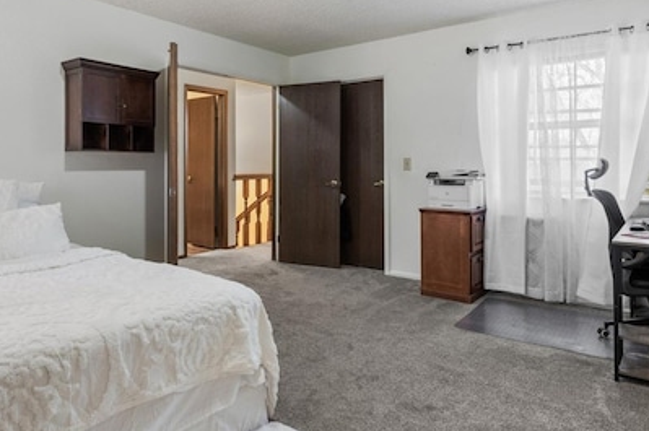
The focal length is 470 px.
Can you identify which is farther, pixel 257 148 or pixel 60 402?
pixel 257 148

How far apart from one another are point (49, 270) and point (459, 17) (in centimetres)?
376

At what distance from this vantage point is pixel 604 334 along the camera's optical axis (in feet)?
10.9

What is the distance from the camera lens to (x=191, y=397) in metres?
1.81

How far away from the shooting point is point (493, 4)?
3781 mm

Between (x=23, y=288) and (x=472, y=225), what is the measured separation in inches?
131

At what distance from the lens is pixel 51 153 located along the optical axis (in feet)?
10.9

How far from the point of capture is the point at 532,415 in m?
2.32

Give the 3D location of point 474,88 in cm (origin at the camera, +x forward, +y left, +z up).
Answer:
(434, -137, 119)

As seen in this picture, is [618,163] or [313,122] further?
[313,122]

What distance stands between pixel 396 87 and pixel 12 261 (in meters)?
3.71

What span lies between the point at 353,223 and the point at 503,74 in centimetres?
222

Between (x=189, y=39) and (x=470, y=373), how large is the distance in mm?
3593

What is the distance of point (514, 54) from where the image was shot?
13.2 feet

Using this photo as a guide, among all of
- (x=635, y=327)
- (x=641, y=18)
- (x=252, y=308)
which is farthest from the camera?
(x=641, y=18)

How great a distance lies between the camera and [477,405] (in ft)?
7.90

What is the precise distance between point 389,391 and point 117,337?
58.0 inches

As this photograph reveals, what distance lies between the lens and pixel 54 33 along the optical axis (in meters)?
3.25

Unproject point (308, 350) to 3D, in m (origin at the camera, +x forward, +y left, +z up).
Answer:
(3.00, 0.11, -0.82)

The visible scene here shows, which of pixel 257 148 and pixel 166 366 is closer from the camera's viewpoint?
pixel 166 366

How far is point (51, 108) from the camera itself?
3.30 meters

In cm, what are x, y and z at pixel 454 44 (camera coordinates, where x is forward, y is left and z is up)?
(440, -122, 163)

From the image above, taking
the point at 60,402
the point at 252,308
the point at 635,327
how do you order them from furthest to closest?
the point at 635,327 > the point at 252,308 > the point at 60,402
